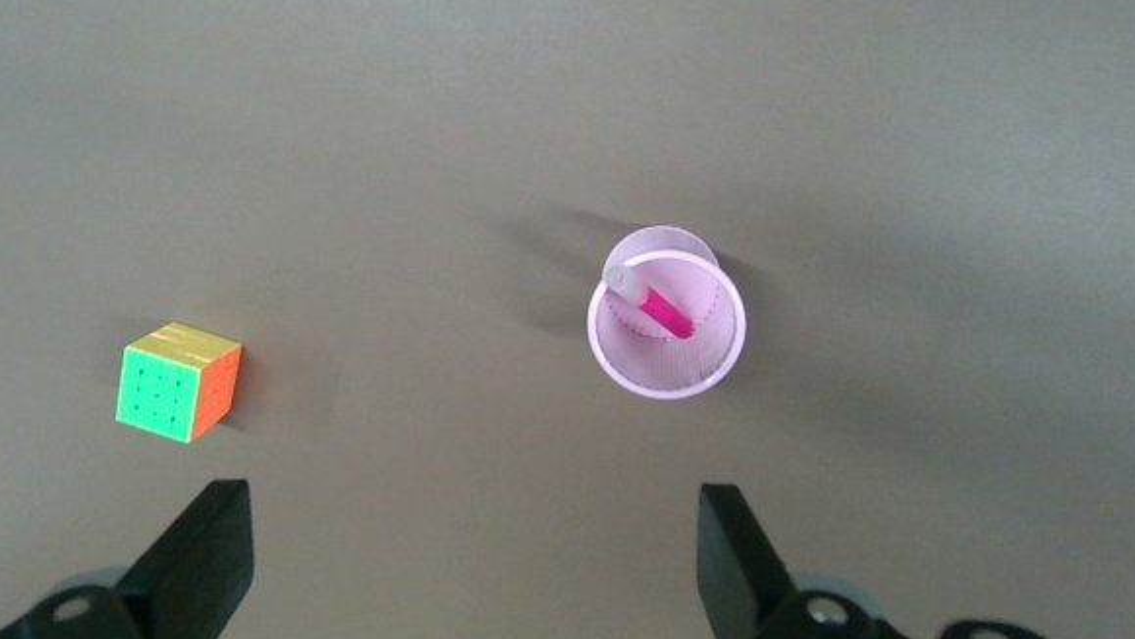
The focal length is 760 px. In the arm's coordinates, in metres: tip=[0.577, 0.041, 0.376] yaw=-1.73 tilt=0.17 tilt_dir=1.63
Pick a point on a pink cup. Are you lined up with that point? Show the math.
Pink cup: pixel (667, 316)
Spot straight below the gripper: (595, 265)
Error right in the picture ≈ 0.049 m
Error up in the picture ≈ -0.026 m
Picture right, in the arm's axes = (cos(yaw), sin(yaw)) = (cos(-1.73), sin(-1.73)) = (-0.159, -0.987)
Picture up, in the arm's axes = (-sin(yaw), cos(yaw)) = (0.987, -0.159)
Move = error right × picture right + error up × picture up = 0.049 × (-0.159, -0.987) + (-0.026) × (0.987, -0.159) = (-0.033, -0.044) m
New position = tip + move = (0.577, 0.041) + (-0.033, -0.044) = (0.544, -0.003) m
Distance to move = √((-0.033)² + (-0.044)²) = 0.055 m
Lined up (within 0.02 m)? 0.055 ≥ 0.02, so no
